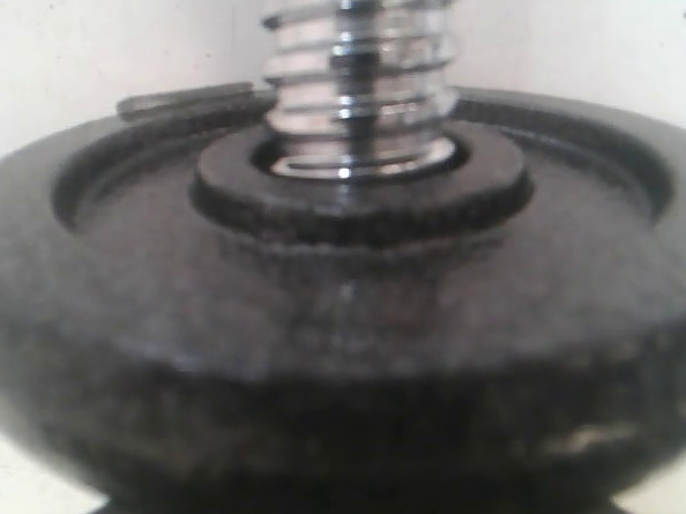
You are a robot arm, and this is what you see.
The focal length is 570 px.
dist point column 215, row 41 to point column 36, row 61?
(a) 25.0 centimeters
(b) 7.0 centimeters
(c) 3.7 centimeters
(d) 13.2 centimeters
(c)
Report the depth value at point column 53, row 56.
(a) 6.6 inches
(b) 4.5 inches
(b)
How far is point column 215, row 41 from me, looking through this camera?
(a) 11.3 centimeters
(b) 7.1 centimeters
(a)
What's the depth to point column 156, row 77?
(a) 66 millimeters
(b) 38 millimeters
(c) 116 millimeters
(c)
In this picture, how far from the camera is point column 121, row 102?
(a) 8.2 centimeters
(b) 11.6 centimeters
(b)
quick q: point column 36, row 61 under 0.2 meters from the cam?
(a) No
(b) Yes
(b)
